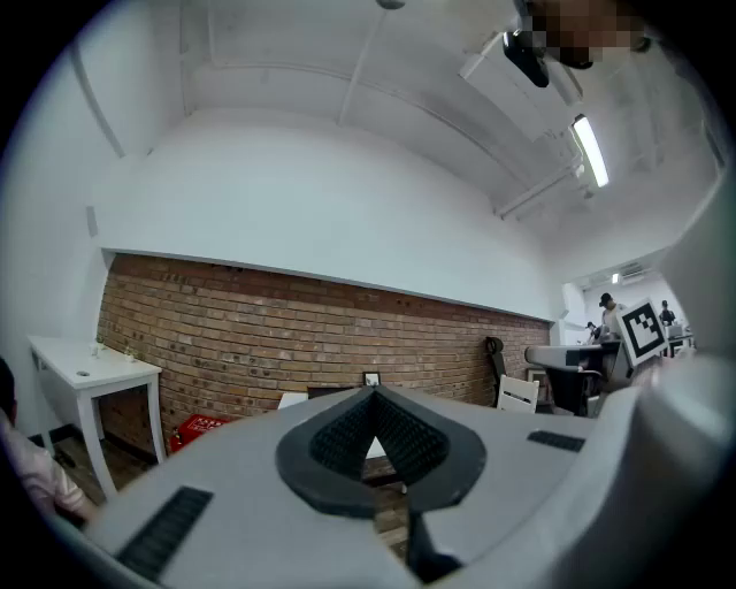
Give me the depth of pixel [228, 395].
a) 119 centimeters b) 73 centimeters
b
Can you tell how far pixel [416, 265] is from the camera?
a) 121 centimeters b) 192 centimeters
a
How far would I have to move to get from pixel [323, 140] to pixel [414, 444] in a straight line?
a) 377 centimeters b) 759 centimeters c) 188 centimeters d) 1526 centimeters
c
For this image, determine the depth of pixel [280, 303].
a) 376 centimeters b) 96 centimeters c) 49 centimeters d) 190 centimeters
b
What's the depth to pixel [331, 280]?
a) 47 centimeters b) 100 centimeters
b
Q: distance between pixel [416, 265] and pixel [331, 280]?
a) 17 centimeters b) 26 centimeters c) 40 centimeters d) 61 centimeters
d
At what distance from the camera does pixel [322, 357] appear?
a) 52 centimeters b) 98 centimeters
b
